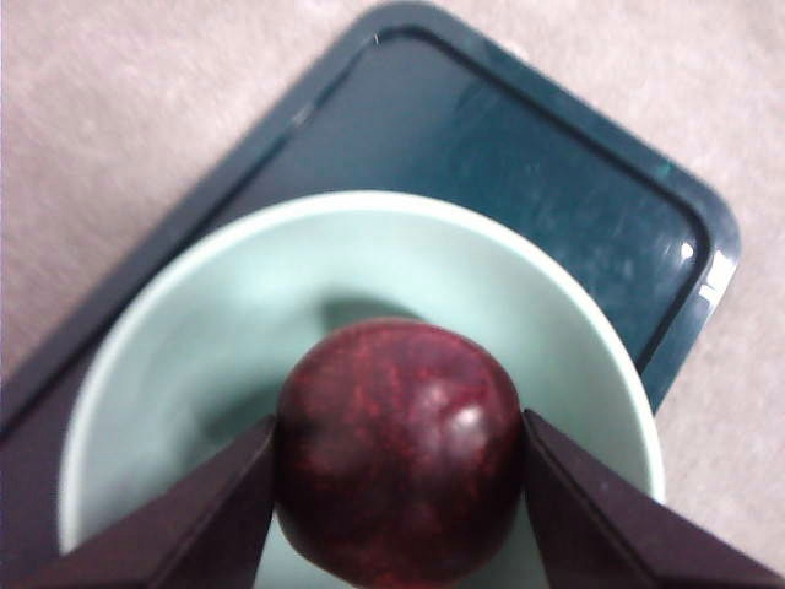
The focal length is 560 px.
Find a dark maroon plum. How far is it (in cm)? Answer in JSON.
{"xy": [399, 469], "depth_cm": 9.9}
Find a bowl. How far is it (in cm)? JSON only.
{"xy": [191, 365], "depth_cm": 14.6}
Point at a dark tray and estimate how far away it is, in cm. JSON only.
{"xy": [415, 104], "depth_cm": 20.7}
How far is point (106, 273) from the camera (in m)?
0.18
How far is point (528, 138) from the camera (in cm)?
20.7
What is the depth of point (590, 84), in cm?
22.1
